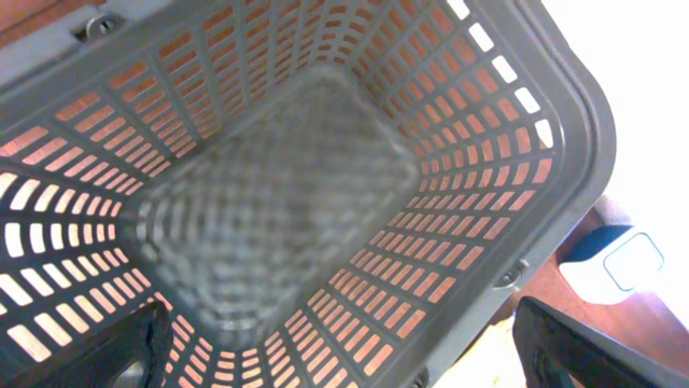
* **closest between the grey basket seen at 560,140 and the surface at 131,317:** The surface at 131,317
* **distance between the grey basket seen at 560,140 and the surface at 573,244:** 39.7 cm
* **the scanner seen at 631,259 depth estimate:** 54.9 cm
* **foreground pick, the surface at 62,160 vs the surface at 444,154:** The surface at 62,160
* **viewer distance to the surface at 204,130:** 39.6 cm
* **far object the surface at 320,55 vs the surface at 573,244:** The surface at 573,244
